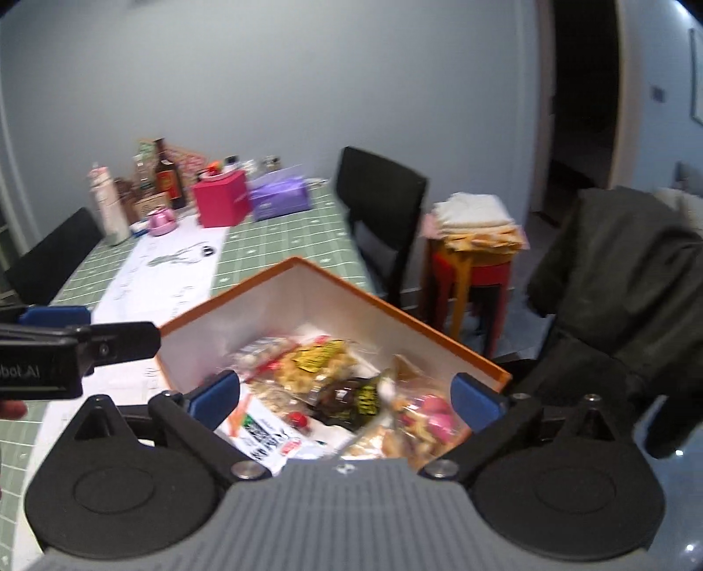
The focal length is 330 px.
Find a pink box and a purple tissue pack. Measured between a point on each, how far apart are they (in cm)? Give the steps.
Pink box: pixel (223, 199), depth ≈ 75.0 cm
Purple tissue pack: pixel (286, 197), depth ≈ 78.2 cm
Offset across the image ≈ 15.6 cm
Depth offset = 78.2 − 75.0 = 3.2 cm
Straight-line distance = √(offset across the image² + depth offset²) = √(15.6² + 3.2²) = 15.9 cm
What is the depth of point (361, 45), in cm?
82.1
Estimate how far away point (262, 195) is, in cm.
76.9
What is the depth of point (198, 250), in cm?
70.6
